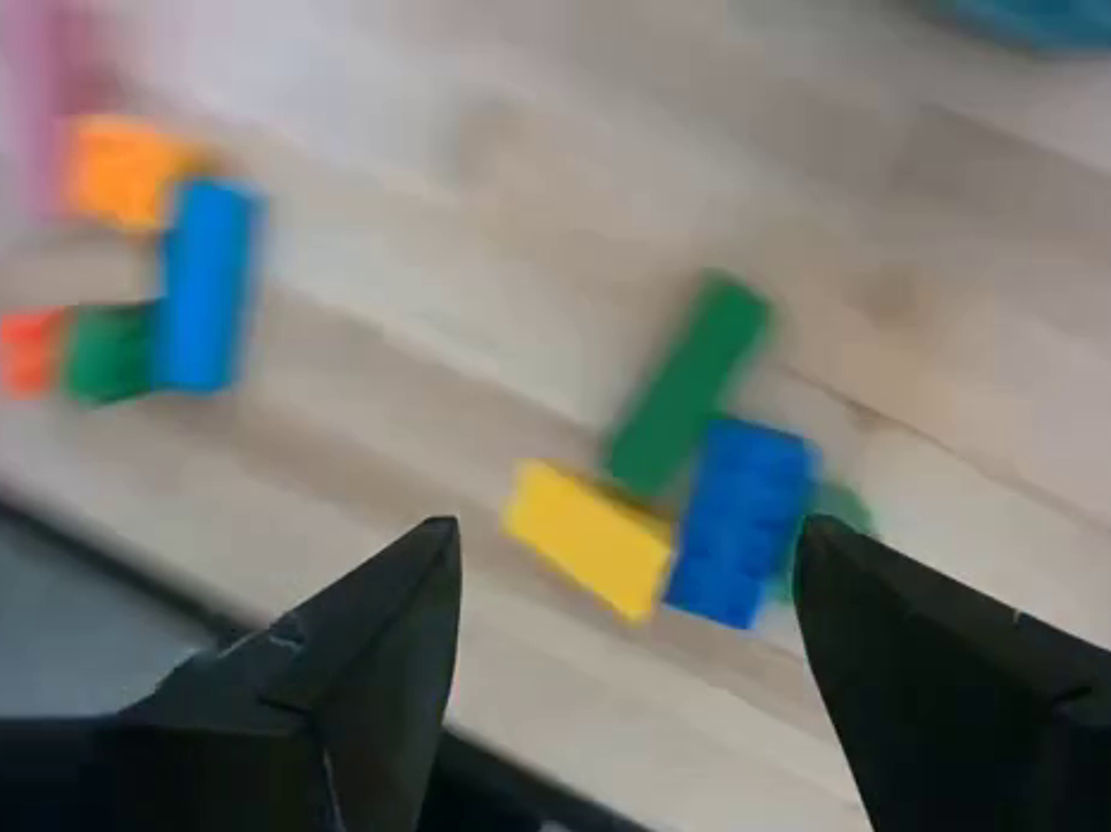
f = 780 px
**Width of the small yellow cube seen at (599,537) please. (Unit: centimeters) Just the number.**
3.0

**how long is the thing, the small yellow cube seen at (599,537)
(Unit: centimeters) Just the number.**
6.0

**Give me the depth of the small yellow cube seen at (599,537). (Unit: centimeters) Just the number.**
25.7

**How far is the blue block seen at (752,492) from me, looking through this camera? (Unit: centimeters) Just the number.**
24.2

